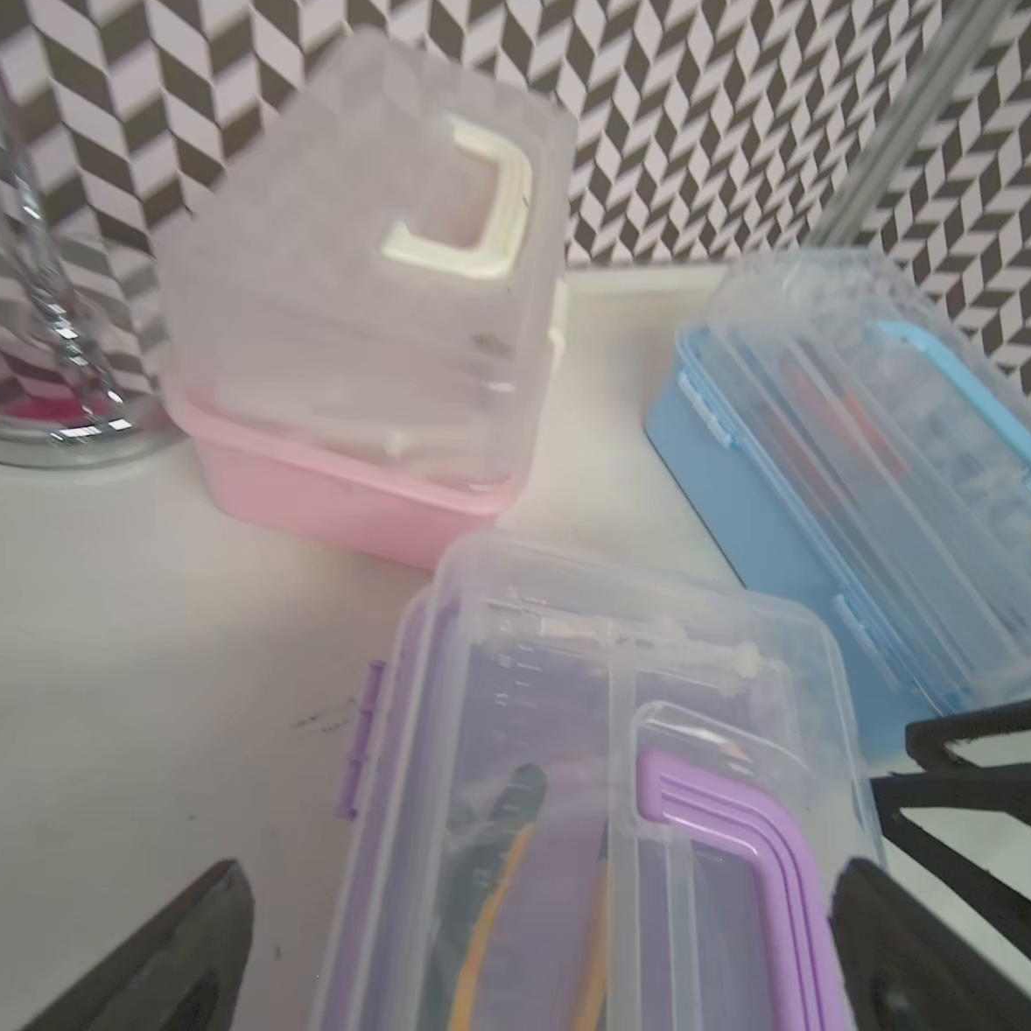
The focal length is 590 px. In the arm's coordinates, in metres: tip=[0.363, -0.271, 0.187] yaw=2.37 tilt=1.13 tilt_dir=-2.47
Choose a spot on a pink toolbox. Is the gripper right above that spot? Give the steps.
Pink toolbox: pixel (353, 472)
Where the gripper would land: (383, 943)
Offset right in the image ≈ -0.039 m
Offset up in the image ≈ 0.155 m
Image right, in the arm's axes = (cos(yaw), sin(yaw)) = (cos(2.37), sin(2.37)) = (-0.717, 0.697)
Image up, in the arm's axes = (-sin(yaw), cos(yaw)) = (-0.697, -0.717)
Move = offset right × image right + offset up × image up = -0.039 × (-0.717, 0.697) + 0.155 × (-0.697, -0.717) = (-0.080, -0.138) m
Goal = tip + move = (0.363, -0.271) + (-0.080, -0.138) = (0.283, -0.409) m
Distance to move = √((-0.080)² + (-0.138)²) = 0.160 m
Lined up (within 0.02 m)? 0.160 ≥ 0.02, so no
